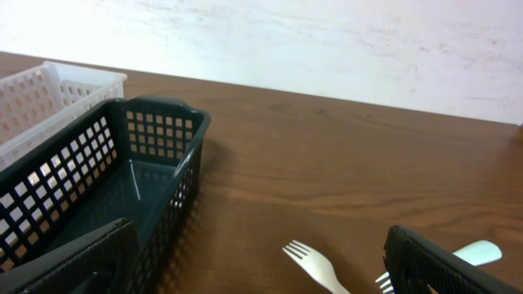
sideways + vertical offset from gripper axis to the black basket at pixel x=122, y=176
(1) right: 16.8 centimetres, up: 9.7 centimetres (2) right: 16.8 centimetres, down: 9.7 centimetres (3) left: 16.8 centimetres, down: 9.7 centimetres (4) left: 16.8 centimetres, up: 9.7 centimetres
3
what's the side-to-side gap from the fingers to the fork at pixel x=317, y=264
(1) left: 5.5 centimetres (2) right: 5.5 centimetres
2
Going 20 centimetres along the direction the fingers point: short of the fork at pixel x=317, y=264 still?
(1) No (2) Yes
1
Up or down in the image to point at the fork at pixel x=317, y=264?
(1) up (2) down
2
